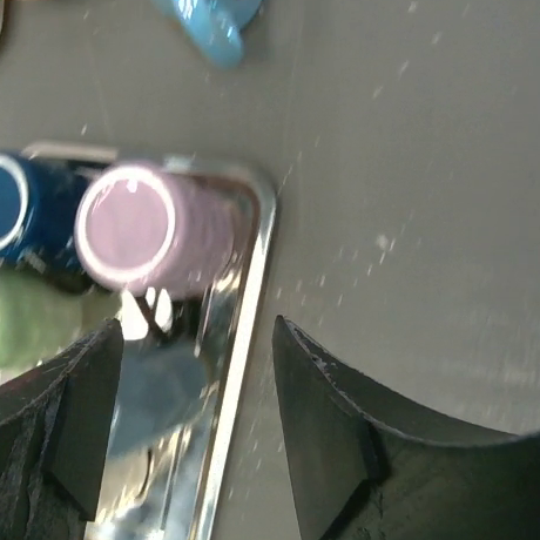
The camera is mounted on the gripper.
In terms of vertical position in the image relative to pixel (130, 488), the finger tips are further up.
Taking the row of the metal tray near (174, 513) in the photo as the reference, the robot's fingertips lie above it.
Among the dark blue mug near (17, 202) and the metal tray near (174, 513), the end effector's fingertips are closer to the dark blue mug.
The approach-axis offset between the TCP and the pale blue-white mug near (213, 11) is 21.6 centimeters.
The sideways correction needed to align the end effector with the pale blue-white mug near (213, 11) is 0.7 centimeters right.
